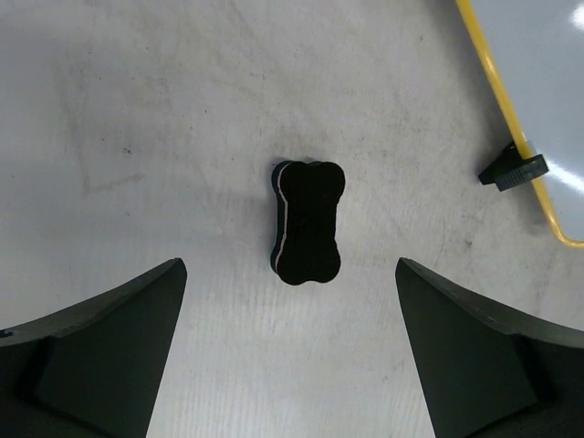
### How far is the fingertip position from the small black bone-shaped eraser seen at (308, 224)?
Roughly 5.6 cm

